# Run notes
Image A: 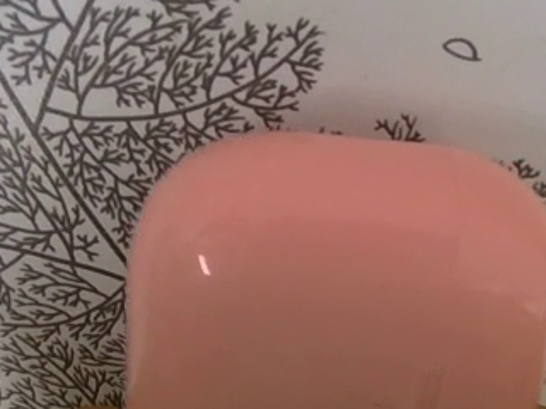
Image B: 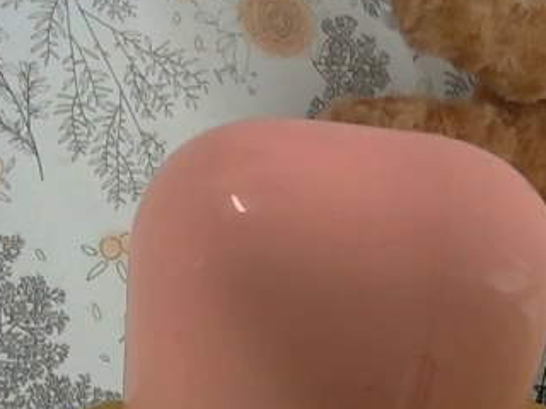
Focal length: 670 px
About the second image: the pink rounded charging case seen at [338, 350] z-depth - 6.8 centimetres
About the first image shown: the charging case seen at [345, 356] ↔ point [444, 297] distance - 1.2 centimetres
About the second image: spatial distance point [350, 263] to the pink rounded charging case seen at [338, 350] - 1.0 centimetres
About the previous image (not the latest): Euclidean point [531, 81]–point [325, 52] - 2.3 centimetres
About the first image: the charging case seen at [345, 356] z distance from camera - 6.7 centimetres
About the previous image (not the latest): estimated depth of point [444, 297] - 6.4 centimetres
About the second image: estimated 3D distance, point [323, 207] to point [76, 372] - 24.1 centimetres
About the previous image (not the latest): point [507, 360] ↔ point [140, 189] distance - 4.4 centimetres
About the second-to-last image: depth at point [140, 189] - 7.9 centimetres
